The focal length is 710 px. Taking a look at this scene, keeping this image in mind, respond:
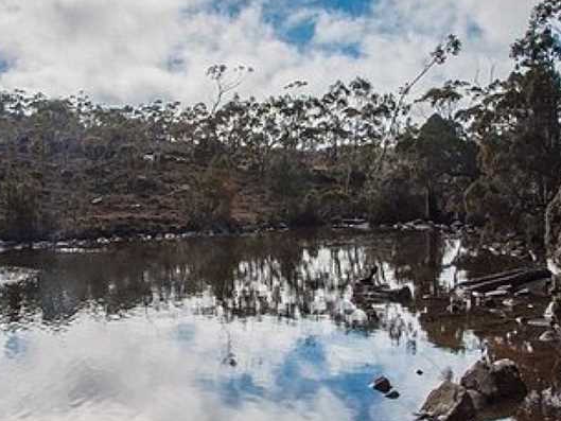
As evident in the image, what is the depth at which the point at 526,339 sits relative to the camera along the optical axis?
22.3 metres

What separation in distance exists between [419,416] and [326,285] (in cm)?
2182

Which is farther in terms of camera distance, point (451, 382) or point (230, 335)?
point (230, 335)

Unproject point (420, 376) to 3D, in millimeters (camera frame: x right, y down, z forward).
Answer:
(3845, 4582, 19353)

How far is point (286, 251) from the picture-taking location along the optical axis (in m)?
55.3

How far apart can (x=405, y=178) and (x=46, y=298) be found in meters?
49.2

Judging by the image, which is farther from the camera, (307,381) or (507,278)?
(507,278)

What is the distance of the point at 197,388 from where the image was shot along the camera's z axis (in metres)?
19.3

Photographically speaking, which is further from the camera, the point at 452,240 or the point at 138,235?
the point at 138,235

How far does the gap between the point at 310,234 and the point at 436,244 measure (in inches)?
660

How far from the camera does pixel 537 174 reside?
46596 mm

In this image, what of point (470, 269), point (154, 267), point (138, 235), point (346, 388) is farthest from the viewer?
point (138, 235)

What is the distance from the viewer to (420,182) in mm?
75152

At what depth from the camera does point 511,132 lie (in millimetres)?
48101

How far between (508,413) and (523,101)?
114 ft

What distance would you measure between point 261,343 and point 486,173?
3268cm

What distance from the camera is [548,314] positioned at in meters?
24.3

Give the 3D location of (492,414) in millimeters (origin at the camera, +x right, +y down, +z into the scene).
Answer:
(4707, 4526, 15647)

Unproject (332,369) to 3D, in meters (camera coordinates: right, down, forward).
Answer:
(1.53, 4.69, 20.68)

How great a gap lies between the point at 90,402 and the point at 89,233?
54.9m

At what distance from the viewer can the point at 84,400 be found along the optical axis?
18.5 meters

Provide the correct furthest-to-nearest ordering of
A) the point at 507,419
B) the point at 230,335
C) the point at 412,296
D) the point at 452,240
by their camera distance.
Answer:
1. the point at 452,240
2. the point at 412,296
3. the point at 230,335
4. the point at 507,419

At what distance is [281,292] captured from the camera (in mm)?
36394
